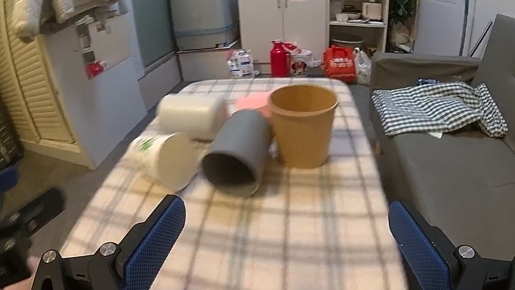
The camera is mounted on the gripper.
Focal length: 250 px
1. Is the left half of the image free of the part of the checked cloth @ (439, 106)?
yes
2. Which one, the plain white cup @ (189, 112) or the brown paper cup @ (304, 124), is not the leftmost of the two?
the brown paper cup
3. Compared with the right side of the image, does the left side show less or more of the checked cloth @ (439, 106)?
less
